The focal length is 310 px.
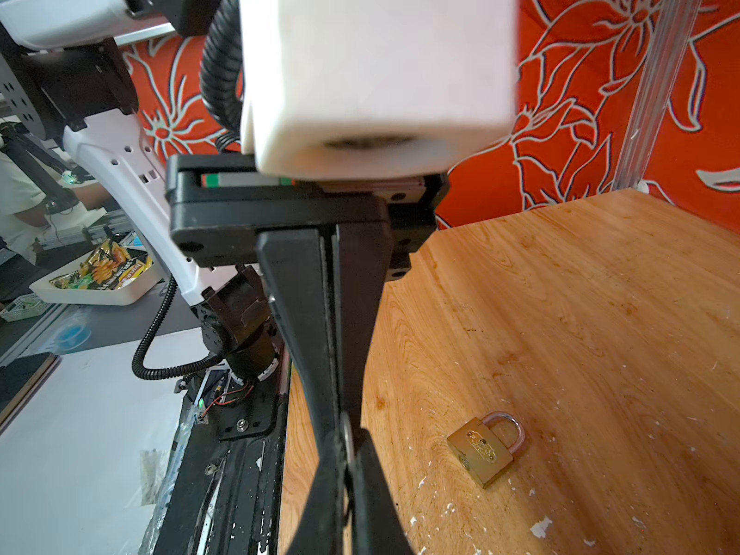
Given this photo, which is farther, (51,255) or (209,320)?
(51,255)

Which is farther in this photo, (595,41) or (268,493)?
(595,41)

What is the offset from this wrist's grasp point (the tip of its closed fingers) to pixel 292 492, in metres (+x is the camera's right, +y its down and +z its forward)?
(-0.073, 0.158, 0.224)

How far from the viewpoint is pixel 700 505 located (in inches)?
11.02

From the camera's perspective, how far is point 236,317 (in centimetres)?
35.3

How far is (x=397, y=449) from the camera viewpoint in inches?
13.41

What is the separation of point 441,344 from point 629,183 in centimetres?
60.1

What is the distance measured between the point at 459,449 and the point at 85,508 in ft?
1.344

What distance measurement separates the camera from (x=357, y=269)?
10.6 cm

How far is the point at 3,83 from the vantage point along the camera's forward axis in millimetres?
242

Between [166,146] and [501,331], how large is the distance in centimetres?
65.4

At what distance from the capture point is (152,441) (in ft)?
1.245

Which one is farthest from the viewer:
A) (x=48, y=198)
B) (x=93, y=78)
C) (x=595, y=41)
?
(x=48, y=198)

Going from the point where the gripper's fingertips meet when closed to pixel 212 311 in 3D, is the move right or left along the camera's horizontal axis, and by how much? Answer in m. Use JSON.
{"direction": "left", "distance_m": 0.168}

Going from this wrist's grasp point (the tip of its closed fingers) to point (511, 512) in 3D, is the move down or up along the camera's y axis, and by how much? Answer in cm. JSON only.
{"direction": "down", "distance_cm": 14.5}

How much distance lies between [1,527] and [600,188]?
110.9 cm

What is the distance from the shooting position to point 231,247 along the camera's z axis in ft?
0.347

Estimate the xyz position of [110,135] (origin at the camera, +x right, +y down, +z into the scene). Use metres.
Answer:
(-0.253, -0.129, 0.281)

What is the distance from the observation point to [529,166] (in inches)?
26.84

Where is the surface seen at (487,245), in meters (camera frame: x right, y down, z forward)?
(0.218, -0.058, 0.603)

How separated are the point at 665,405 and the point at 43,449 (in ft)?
2.440

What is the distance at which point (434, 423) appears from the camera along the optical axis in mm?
357

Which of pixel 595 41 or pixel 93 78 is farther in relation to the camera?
pixel 595 41

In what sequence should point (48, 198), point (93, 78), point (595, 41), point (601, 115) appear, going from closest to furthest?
1. point (93, 78)
2. point (595, 41)
3. point (601, 115)
4. point (48, 198)

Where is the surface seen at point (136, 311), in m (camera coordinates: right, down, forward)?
(-0.475, 0.065, 0.600)

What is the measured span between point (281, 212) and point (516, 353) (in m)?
0.393

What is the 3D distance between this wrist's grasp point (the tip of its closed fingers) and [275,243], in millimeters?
62
